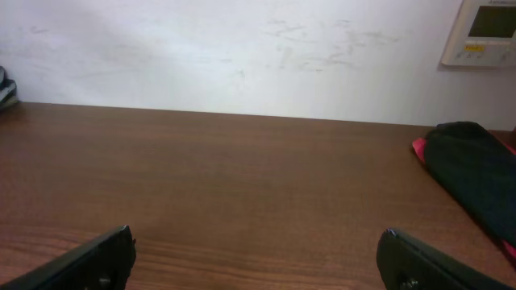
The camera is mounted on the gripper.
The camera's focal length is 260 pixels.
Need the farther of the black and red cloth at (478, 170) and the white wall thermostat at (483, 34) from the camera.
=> the white wall thermostat
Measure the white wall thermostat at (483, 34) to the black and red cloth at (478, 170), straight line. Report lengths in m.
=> 0.272 meters
